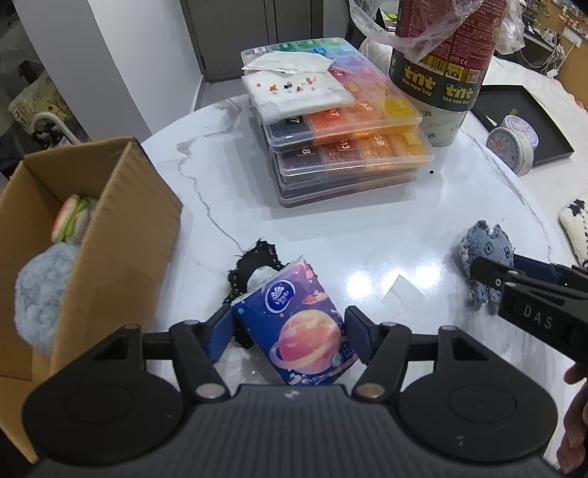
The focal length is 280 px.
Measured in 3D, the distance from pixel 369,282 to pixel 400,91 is 17 cm.
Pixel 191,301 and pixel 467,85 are 30 cm apart.
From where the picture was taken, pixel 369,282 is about 20 cm away.
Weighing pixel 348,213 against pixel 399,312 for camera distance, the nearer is pixel 399,312.
